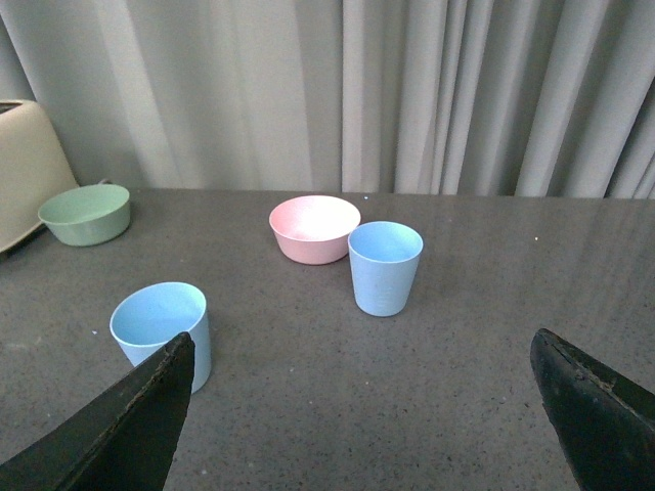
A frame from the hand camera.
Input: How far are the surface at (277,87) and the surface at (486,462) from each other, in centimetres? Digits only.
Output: 55.5
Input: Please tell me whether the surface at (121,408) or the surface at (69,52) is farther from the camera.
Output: surface at (69,52)
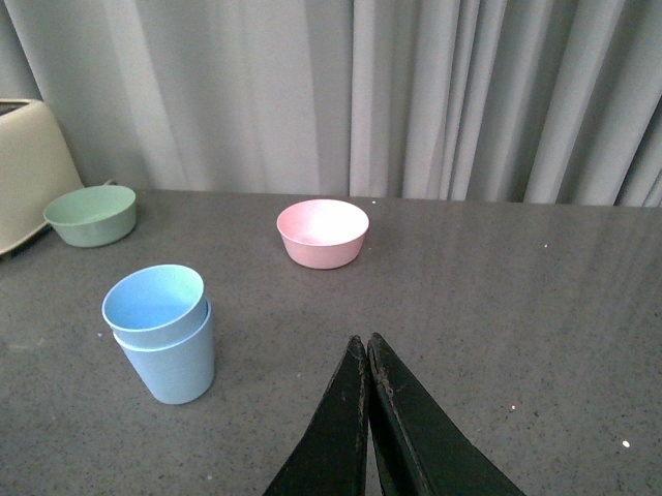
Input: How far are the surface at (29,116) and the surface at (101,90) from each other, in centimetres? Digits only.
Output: 12.1
